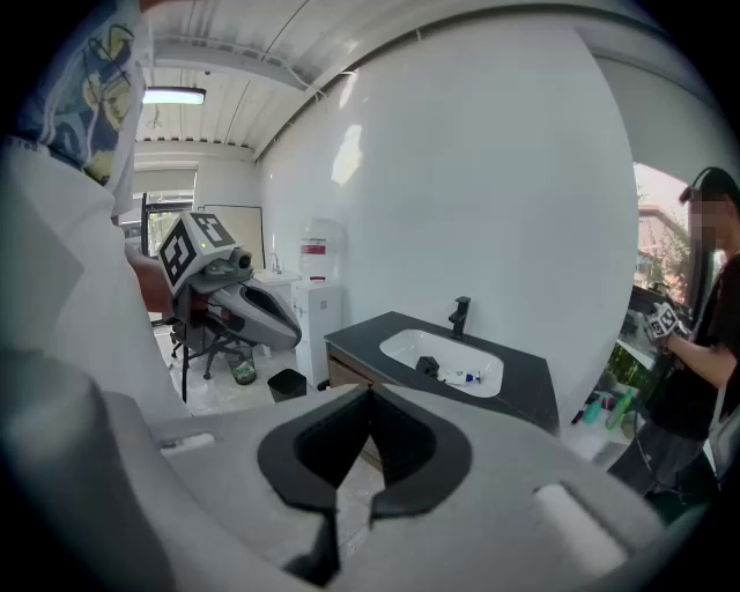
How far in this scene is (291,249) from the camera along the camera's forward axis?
1.863 m

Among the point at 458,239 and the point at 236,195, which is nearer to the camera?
the point at 458,239

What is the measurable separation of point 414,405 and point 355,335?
2.038ft

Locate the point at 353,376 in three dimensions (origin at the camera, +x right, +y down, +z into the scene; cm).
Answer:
(-6.4, 27.8, 57.4)

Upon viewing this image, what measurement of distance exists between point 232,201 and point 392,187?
3.483m

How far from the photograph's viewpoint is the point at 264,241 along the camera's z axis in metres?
2.681

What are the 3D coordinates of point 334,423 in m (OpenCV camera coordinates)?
(-0.017, 0.059, 0.069)

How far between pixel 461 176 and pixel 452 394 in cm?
84.3

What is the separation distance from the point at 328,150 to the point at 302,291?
119.3cm

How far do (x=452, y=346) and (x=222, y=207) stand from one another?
12.886 ft

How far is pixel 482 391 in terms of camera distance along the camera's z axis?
0.489 meters

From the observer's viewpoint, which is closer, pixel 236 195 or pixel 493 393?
pixel 493 393

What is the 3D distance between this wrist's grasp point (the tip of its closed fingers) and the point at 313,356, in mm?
1339

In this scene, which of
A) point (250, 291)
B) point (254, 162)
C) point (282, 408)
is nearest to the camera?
point (282, 408)

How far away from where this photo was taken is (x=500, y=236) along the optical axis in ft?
1.939

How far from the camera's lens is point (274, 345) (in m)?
0.154

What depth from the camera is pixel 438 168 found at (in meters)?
0.691

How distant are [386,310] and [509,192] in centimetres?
85.5

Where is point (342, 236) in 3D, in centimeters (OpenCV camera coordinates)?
(-20.9, -43.6, 122.2)

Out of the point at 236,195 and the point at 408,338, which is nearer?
the point at 408,338

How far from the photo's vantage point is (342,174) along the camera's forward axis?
112.2 cm

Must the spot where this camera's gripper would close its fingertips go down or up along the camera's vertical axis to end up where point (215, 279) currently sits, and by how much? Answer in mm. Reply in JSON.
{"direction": "up", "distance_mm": 71}

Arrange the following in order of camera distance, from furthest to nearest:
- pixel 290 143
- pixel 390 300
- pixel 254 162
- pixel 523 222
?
pixel 254 162, pixel 290 143, pixel 390 300, pixel 523 222

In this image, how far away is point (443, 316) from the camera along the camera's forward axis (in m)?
0.814

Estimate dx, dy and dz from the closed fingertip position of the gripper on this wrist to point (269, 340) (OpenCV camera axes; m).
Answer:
(-0.091, -0.010, 0.045)

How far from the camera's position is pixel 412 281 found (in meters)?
0.903

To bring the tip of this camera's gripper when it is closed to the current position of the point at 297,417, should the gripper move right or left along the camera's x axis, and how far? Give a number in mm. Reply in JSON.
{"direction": "left", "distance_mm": 24}
